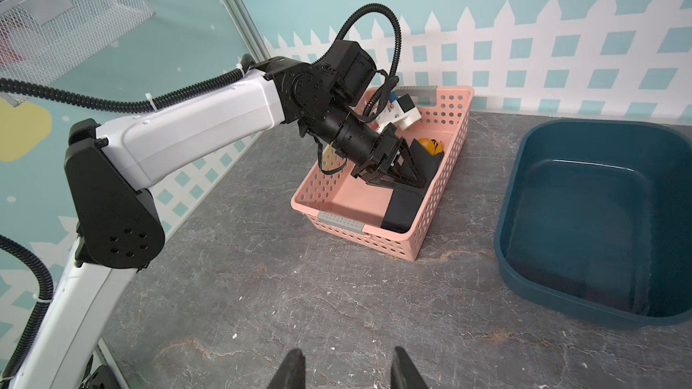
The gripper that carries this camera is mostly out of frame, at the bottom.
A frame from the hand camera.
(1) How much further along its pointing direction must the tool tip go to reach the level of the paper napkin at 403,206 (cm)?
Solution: ~32.6 cm
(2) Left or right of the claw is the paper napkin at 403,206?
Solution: right
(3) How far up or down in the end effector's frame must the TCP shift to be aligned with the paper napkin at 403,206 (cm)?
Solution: down 8.9 cm
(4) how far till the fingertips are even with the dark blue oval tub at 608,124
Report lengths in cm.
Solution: ~28.4 cm
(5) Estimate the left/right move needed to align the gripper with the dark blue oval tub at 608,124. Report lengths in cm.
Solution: right 34.0 cm
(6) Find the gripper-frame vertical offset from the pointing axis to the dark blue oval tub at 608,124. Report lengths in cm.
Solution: up 3.6 cm
